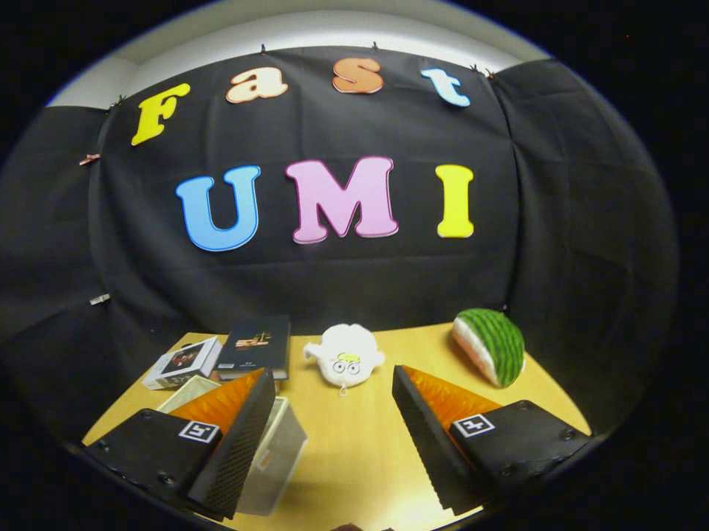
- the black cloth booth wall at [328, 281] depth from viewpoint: 83.4 centimetres
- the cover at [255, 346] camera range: 51.2 centimetres
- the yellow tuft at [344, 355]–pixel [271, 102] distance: 97.3 centimetres
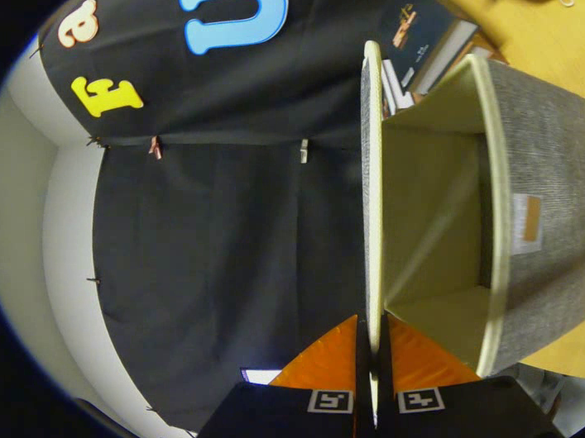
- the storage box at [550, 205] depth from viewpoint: 11.7 centimetres
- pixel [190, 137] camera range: 112.9 centimetres
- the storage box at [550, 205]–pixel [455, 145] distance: 21.9 centimetres
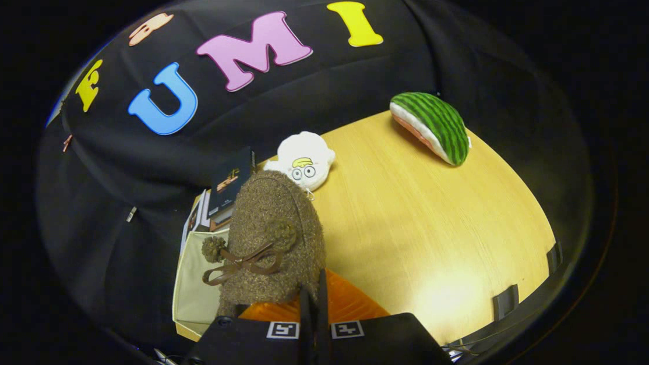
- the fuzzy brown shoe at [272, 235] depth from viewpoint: 12.1 centimetres
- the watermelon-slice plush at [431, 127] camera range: 37.1 centimetres
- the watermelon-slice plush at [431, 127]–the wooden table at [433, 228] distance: 25.5 centimetres
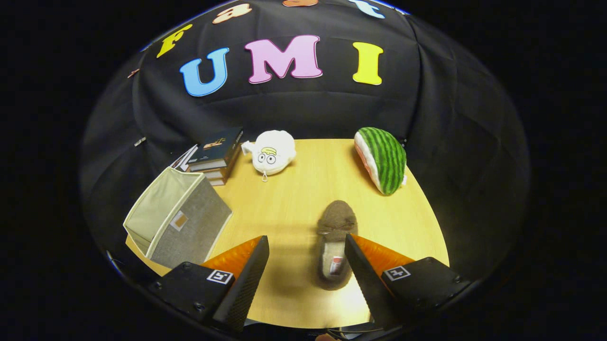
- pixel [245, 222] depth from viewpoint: 39.5 centimetres
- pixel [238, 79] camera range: 56.9 centimetres
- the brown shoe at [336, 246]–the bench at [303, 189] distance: 24.5 centimetres
